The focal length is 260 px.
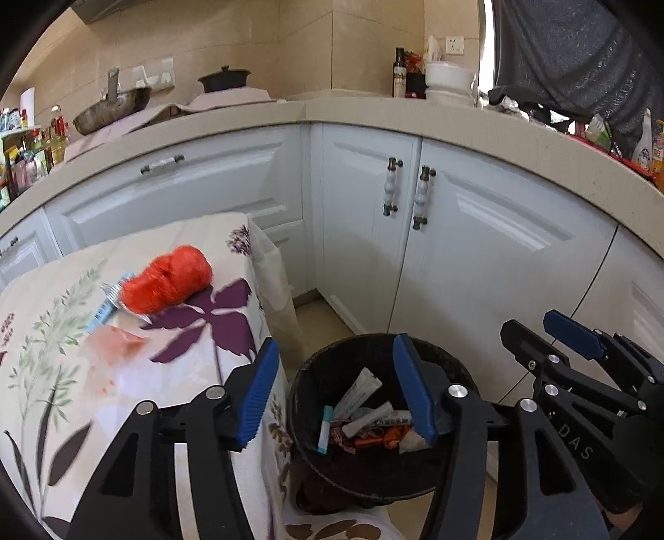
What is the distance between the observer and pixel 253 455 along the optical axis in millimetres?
113

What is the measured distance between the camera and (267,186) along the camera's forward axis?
2.215ft

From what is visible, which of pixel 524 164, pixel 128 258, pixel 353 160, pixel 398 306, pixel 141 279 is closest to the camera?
pixel 141 279

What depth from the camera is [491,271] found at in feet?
1.130

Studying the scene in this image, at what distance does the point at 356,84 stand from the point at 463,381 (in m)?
0.889

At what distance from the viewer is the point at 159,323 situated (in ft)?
0.603

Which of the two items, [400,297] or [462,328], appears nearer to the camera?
[462,328]

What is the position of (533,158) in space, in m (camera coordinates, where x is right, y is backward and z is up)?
(0.232, -0.206, 0.141)

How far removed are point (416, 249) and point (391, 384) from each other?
0.259 metres

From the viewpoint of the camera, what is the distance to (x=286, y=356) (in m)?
0.587

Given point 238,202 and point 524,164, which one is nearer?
point 524,164

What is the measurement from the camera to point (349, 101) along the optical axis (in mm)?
436

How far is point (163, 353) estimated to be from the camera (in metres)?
0.159

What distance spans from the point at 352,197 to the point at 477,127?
371 mm

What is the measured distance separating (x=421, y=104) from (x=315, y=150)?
0.413 metres

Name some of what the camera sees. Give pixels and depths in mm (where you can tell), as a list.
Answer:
- small packet [109, 305]
- black trash bin [452, 366]: 354 mm
- floral tablecloth [187, 374]: 149 mm
- crumpled red bag [166, 285]: 186 mm

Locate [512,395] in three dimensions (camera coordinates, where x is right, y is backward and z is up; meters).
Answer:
(0.328, -0.351, -0.215)

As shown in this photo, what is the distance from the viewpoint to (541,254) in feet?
0.863
